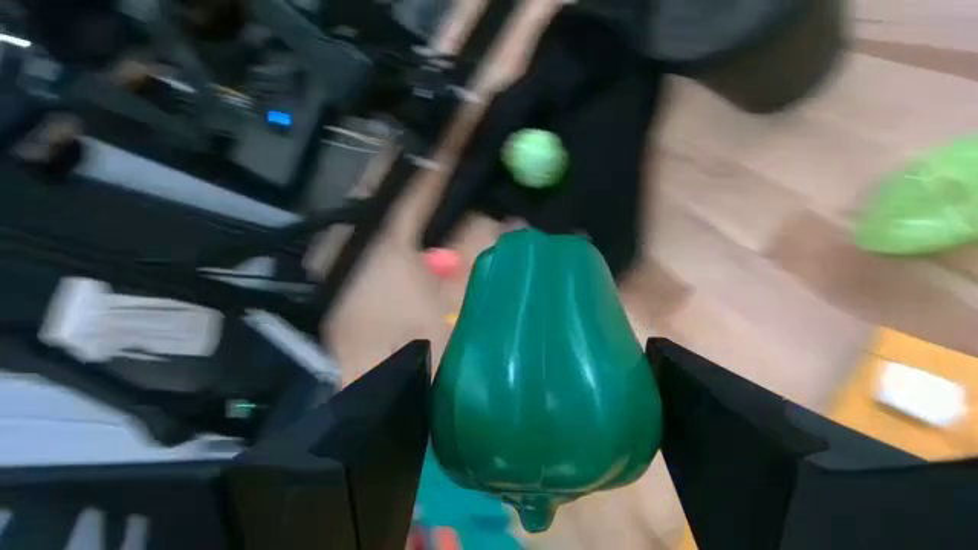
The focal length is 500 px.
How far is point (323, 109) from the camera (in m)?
1.046
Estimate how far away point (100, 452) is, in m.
2.490
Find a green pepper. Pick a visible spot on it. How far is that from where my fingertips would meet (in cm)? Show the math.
Where the fingertips would meet: pixel (546, 360), depth ~ 10.9 cm
Green pepper: pixel (544, 365), depth ~ 8.7 cm
Forward = object depth - fingertip depth = 8.7 - 10.9 = -2.2 cm
Right of the fingertips ~ -0.2 cm
Down from the fingertips ~ -0.3 cm
Distance = sqrt(forward**2 + right**2 + down**2) = sqrt((-2.2)**2 + (-0.2)**2 + (-0.3)**2) = 2.2 cm
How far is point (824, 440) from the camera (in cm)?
6.2
